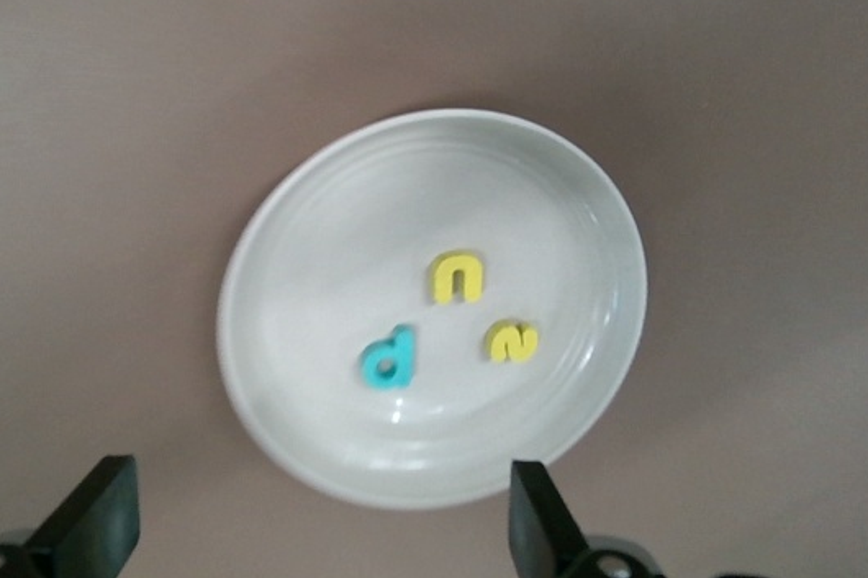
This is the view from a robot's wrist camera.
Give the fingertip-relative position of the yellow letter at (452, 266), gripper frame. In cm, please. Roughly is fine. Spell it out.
right five centimetres / up three centimetres / forward fourteen centimetres
